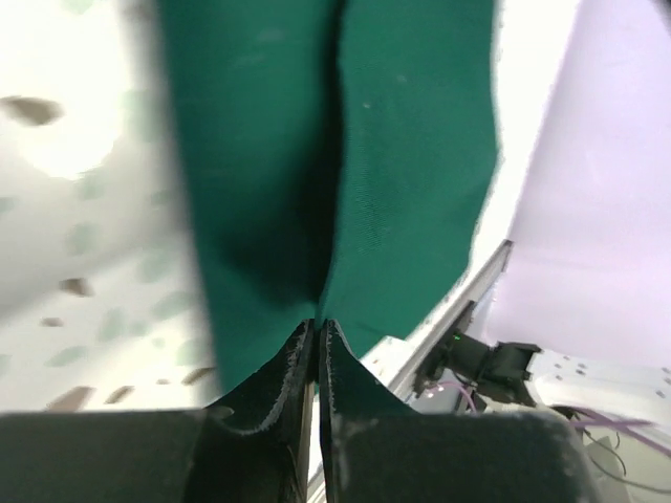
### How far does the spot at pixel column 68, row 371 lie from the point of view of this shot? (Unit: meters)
About 0.15 meters.

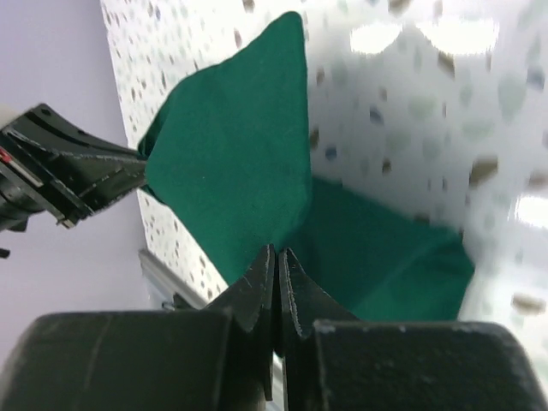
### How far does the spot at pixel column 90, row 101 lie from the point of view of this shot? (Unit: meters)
About 0.69 meters.

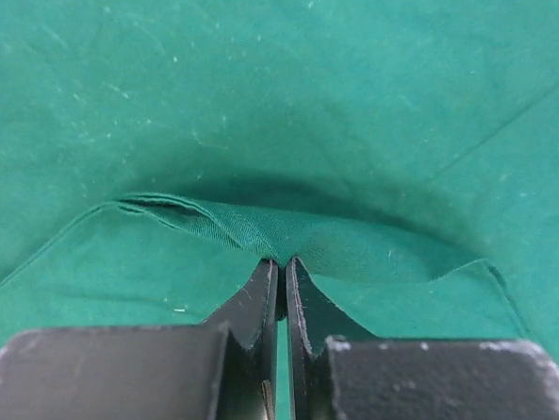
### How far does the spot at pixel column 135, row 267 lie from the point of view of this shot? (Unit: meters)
About 0.26 meters.

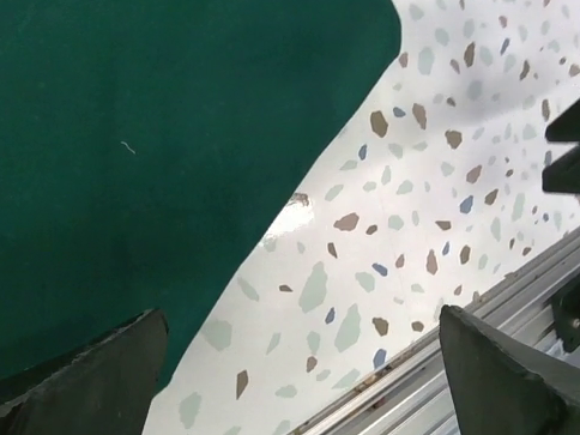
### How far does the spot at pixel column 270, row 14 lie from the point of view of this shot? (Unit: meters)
About 0.25 meters.

